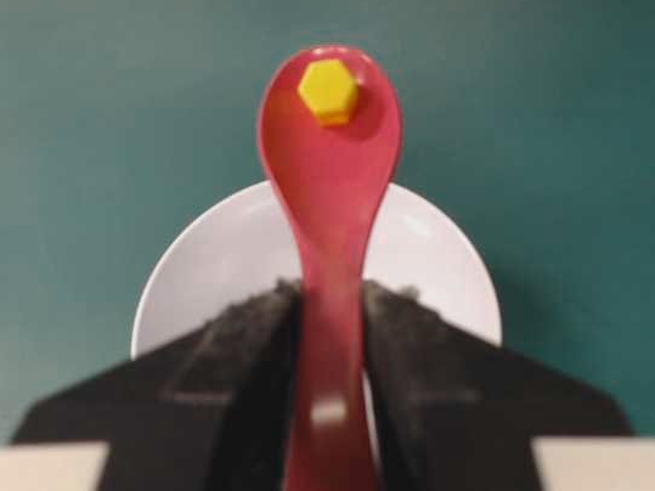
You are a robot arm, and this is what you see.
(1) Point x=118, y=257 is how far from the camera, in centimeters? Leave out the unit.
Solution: 42.8
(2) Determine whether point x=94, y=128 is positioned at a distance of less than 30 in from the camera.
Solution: Yes.
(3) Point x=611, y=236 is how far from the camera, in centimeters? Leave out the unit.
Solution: 40.5
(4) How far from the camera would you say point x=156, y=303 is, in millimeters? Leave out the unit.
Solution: 342
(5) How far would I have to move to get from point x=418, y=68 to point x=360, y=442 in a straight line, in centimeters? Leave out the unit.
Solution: 35.0
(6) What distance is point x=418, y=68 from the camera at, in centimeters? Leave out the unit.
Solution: 46.9
